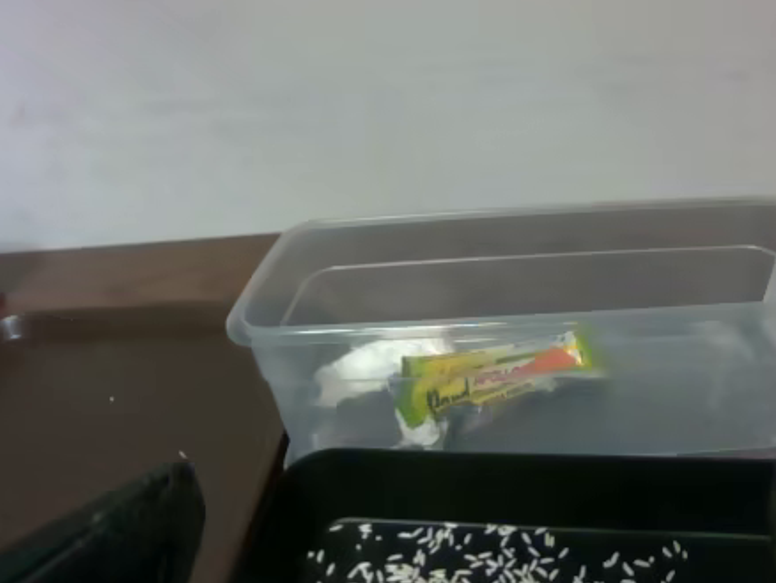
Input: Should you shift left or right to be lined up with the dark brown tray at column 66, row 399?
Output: Left.
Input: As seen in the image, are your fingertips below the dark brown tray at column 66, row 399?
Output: Yes.
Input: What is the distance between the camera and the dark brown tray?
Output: About 0.387 meters.
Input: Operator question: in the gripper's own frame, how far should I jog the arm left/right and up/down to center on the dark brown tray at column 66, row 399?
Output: Left: 0.278 meters, down: 0.153 meters.
